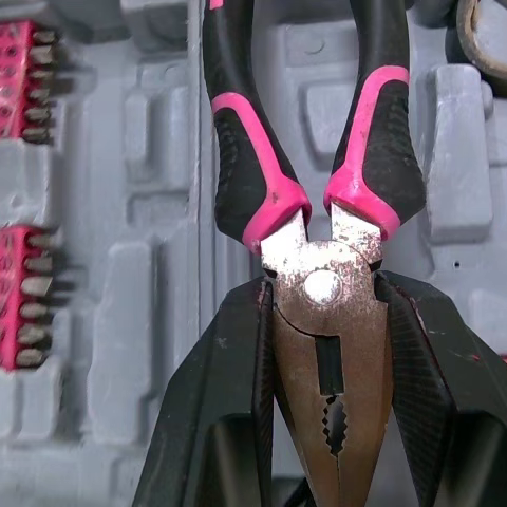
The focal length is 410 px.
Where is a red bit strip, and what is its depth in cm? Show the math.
Position in the image: (5, 306)
Endpoints: (4, 367), (18, 227)
Span in pixels = √((18 - 4)² + (367 - 227)²) = 141 px
Real span ≈ 4.6 cm
Depth = focal length × real span / span in pixels = 410 × 4.6 / 141 = 13.4 cm
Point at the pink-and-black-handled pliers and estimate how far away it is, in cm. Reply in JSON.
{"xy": [332, 343], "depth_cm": 8.3}
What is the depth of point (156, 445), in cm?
5.7
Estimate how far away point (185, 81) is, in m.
0.144
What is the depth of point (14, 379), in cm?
13.0
